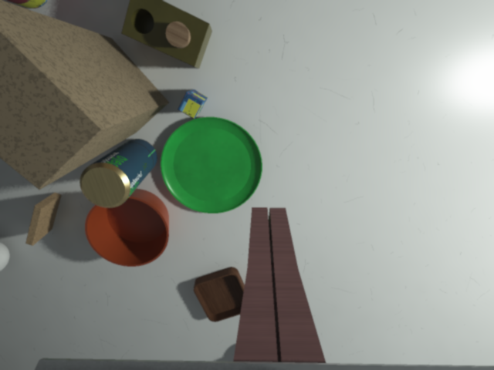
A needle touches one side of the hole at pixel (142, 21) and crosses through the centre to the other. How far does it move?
2.5 cm.
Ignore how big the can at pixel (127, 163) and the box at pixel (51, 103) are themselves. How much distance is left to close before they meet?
0.8 cm.
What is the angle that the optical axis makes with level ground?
69°.
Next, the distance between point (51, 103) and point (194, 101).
16.5 cm.
